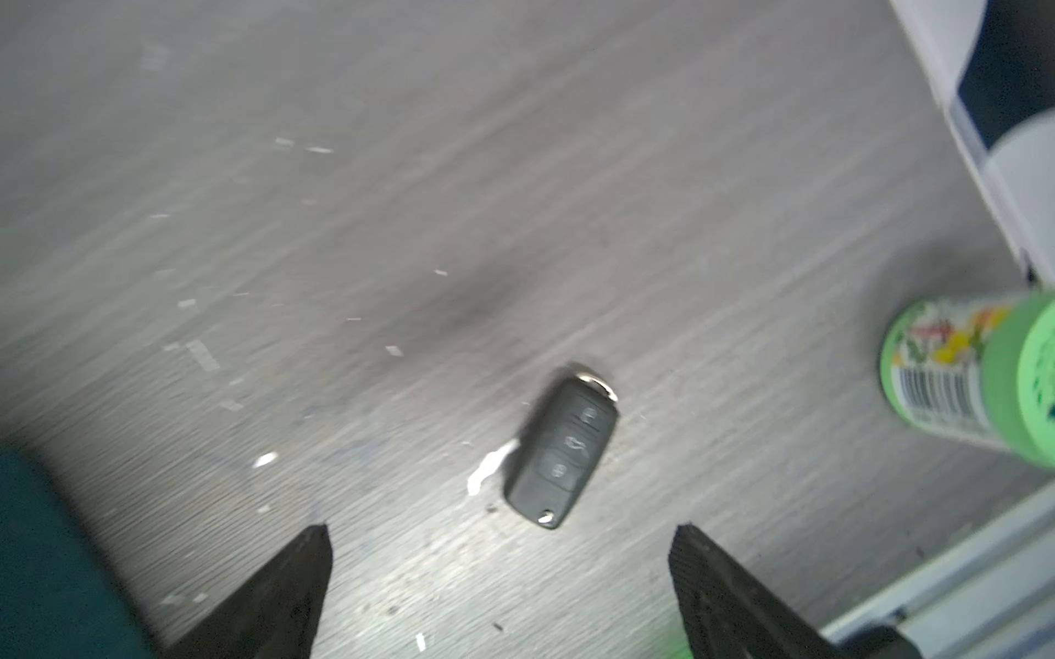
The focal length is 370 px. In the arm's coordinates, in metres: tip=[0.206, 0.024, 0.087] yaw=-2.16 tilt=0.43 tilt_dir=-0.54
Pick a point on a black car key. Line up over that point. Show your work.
Black car key: pixel (562, 447)
Spot straight below the gripper: (518, 437)
Gap right in the picture ≈ 0.019 m
Gap up in the picture ≈ 0.000 m
Picture right, in the arm's axes = (cos(yaw), sin(yaw)) = (cos(-2.16), sin(-2.16)) = (-0.556, -0.831)
Picture up, in the arm's axes = (-sin(yaw), cos(yaw)) = (0.831, -0.556)
Move = gap right × picture right + gap up × picture up = 0.019 × (-0.556, -0.831) + 0.000 × (0.831, -0.556) = (-0.011, -0.016) m
New position = tip + move = (0.206, 0.024) + (-0.011, -0.016) = (0.195, 0.008) m
Length of the move = √((-0.011)² + (-0.016)²) = 0.019 m
Lined up to begin with (within 0.02 m)? 0.019 < 0.02, so yes
